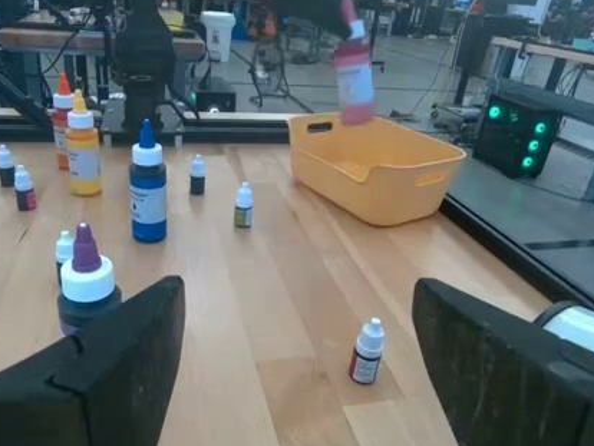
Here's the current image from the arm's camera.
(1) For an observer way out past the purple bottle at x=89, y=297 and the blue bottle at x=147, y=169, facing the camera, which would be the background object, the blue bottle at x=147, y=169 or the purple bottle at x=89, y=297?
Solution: The purple bottle
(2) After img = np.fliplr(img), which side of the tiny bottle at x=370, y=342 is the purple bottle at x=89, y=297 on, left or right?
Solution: Right
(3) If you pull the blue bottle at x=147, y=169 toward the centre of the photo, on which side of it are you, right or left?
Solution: Right
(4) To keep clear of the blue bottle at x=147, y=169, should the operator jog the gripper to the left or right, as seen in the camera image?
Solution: Right
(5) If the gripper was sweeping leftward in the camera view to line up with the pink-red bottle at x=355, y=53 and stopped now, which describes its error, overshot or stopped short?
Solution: Overshot
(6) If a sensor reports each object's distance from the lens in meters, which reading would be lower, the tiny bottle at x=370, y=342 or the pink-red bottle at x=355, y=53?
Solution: The tiny bottle
